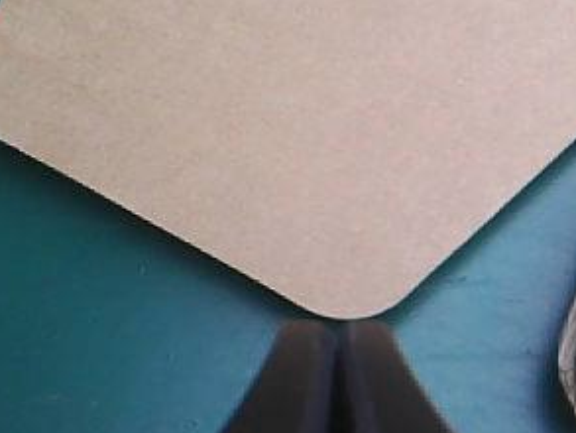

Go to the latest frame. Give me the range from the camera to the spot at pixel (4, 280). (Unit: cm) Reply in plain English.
It's roughly 23.5 cm from the lens.

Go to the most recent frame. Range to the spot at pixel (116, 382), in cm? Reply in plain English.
Depth: 22.6 cm.

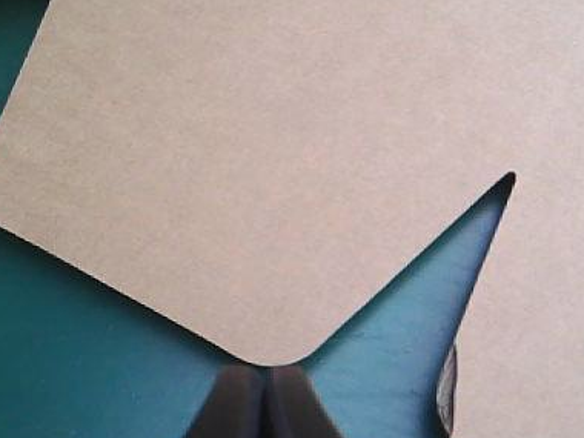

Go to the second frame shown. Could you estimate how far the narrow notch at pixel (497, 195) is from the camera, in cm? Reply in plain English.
It's roughly 25.3 cm from the lens.

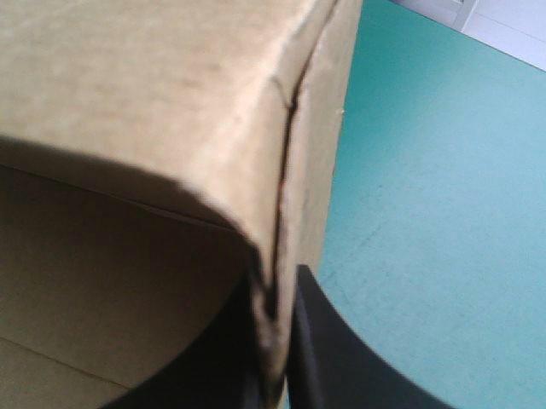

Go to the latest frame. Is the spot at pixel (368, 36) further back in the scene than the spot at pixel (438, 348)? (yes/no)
Yes.

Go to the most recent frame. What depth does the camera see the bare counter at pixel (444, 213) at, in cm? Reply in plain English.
32.2 cm, roughly.

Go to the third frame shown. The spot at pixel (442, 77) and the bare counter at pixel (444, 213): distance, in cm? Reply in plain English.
It's about 16.1 cm.

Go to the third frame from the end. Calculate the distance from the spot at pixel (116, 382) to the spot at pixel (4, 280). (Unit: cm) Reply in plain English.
Looks like 3.7 cm.

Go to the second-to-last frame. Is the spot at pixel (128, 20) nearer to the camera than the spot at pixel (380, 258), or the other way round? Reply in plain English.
That would be the spot at pixel (380, 258).

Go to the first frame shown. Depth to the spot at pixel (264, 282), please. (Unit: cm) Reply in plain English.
I'd estimate 23.0 cm.

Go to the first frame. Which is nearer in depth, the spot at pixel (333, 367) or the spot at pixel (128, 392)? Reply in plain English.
The spot at pixel (333, 367) is closer.

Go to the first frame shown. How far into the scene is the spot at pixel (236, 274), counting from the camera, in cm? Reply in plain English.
Roughly 23.4 cm from the viewpoint.

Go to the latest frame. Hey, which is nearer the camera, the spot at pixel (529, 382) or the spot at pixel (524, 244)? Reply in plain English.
It's the spot at pixel (529, 382).

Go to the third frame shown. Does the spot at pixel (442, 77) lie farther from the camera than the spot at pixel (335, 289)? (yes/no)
Yes.

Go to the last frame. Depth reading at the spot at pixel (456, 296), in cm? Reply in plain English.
Maybe 28.5 cm.

